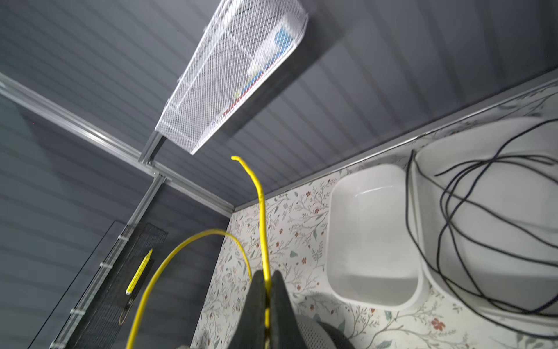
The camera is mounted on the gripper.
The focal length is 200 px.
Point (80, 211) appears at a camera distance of 675 mm.
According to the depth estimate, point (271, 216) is 723 mm from the camera.
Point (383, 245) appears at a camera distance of 385 mm.
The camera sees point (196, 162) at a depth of 798 mm.
